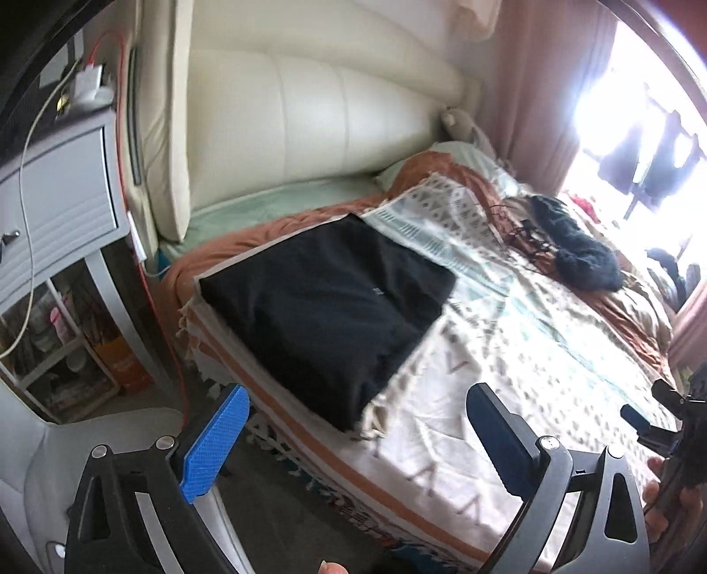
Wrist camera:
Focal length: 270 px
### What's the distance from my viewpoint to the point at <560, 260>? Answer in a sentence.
It's 78.8 centimetres away.

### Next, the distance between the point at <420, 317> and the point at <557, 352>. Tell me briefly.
44.4 centimetres

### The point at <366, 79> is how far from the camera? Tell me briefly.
Looks like 63.9 centimetres.

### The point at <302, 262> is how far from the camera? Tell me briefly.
Roughly 37.2 centimetres.

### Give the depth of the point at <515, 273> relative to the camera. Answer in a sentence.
It's 69.2 centimetres away.

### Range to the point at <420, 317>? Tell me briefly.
Approximately 36.4 centimetres.

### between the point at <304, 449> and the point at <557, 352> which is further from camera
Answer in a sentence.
The point at <557, 352> is the farther one.

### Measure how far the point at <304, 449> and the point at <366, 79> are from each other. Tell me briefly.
Around 96.4 centimetres.

